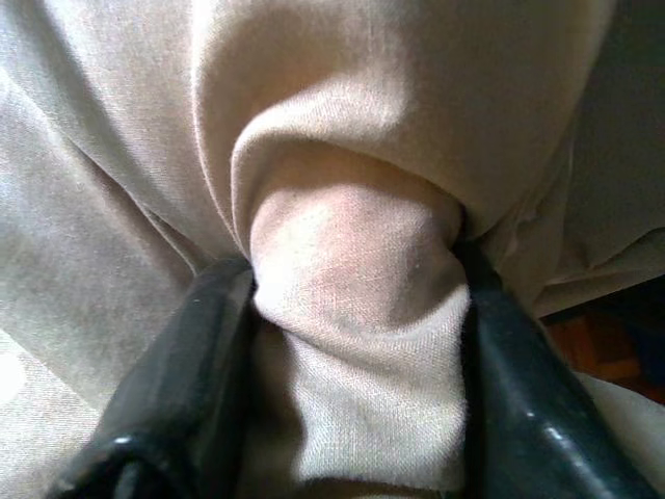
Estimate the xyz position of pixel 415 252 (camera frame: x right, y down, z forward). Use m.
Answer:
(0.013, 0.001, 0.063)

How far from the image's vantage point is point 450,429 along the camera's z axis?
0.060m

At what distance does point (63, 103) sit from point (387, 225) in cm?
5.7

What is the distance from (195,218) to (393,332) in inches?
1.75

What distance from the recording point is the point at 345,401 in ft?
0.205

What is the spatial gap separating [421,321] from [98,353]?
0.219 ft

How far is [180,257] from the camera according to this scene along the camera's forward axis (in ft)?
0.292

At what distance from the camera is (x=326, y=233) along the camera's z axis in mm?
64

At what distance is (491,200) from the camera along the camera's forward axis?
0.071 metres

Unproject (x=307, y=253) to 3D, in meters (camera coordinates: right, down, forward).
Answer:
(-0.004, 0.001, 0.065)

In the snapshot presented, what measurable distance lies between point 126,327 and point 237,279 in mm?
33

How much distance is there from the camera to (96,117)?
0.232ft

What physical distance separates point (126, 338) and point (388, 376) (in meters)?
0.057

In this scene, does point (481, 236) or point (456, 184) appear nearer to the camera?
point (456, 184)

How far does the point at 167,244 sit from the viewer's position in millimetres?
88

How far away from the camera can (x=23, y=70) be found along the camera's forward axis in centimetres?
6.7

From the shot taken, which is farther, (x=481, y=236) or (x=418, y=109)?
(x=481, y=236)

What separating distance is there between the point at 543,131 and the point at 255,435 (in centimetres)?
6.5

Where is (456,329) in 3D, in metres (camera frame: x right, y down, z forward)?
(0.019, 0.013, 0.063)

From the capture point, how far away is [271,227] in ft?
0.227

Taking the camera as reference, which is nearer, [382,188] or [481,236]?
[382,188]
